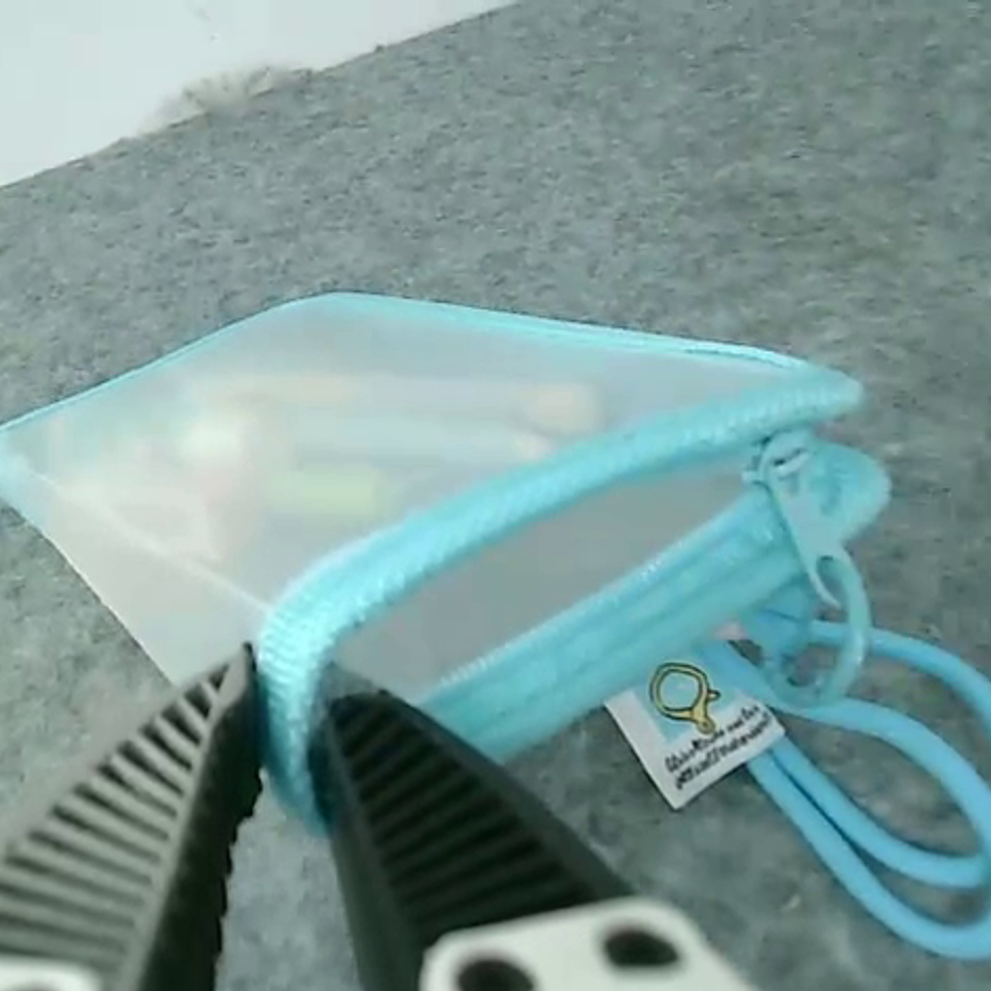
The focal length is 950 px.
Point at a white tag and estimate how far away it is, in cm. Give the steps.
Location: (691, 726)
Endpoints: (637, 758), (736, 691)
Size in the image = √((736 - 637)² + (758 - 691)²) = 120 px
Real size ≈ 2.4 cm
Distance = focal length · real size / size in the image = 950 · 2.4 / 120 = 19.0 cm
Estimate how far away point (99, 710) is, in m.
0.232
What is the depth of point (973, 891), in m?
0.173
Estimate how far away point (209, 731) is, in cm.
10.7
